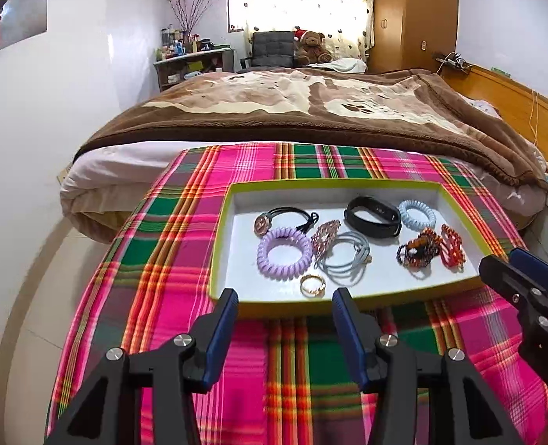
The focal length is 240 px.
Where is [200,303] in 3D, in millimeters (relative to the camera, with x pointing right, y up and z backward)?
(-64, -69, -192)

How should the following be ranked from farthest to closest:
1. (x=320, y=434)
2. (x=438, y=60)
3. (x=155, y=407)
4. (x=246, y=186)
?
(x=438, y=60) → (x=246, y=186) → (x=320, y=434) → (x=155, y=407)

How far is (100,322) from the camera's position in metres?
0.17

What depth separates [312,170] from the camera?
0.34m

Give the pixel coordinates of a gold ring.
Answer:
(312, 286)

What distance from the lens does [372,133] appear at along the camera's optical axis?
50.5cm

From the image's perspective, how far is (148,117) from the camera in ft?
2.02

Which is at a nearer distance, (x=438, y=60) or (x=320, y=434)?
(x=320, y=434)

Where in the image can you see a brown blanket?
(307, 112)

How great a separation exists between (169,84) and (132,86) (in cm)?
49.4

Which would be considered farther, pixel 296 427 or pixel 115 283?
pixel 115 283

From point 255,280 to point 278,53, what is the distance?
8.072ft

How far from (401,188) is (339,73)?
1.75 metres

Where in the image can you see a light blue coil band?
[417,213]

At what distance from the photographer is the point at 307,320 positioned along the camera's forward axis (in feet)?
0.59

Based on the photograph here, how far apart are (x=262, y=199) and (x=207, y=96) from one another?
777 mm

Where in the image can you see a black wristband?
[374, 215]

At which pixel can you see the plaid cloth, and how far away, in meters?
[288,373], 0.148 meters

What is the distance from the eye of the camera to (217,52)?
1.87m

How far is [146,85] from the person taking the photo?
1.73 metres

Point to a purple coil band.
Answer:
[284, 251]

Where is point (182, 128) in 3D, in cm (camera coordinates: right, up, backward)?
(-23.1, 23.7, -54.1)

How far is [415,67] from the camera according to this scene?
1390 mm
